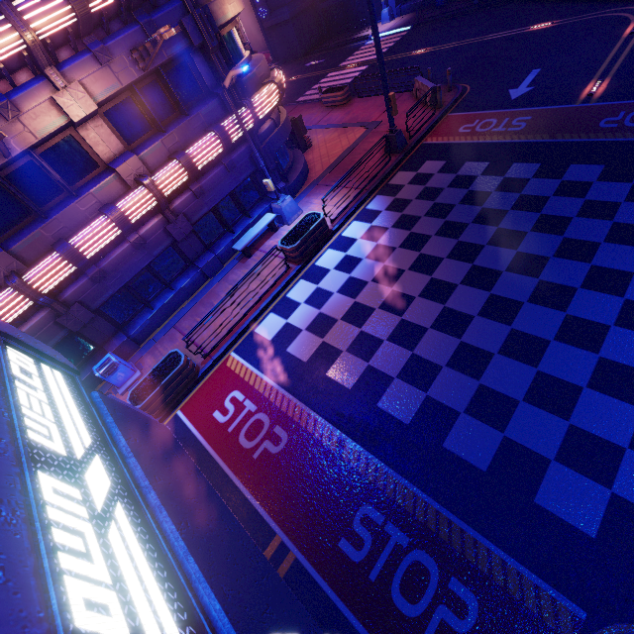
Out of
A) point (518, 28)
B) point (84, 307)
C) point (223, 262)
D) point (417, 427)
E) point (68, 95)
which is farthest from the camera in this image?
point (518, 28)

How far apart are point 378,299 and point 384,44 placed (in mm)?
30273

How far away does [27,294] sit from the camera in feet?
31.4

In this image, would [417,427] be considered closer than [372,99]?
Yes

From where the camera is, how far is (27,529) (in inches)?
35.9

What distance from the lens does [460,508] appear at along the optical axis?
6398 mm

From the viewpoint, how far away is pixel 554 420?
22.1ft

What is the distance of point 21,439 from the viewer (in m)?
1.29

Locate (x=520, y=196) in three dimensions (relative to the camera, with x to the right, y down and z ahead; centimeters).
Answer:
(710, -420, 1105)

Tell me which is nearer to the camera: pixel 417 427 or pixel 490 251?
pixel 417 427

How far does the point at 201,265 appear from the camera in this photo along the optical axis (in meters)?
14.1

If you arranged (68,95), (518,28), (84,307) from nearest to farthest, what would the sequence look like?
1. (68,95)
2. (84,307)
3. (518,28)

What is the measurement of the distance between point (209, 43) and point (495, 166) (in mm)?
11618

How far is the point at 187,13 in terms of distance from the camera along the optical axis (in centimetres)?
1081

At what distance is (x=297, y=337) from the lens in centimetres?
1080

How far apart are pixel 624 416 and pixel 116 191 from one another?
1536 centimetres

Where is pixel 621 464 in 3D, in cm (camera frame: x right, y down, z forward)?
(571, 276, 594)

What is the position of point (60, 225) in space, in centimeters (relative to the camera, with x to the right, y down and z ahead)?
(-832, -298, 1030)

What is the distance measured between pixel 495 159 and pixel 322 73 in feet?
81.5

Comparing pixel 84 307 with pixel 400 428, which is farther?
pixel 84 307

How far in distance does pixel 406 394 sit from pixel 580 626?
4674 millimetres

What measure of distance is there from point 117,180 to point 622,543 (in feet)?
51.9

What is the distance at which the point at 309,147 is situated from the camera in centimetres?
1966
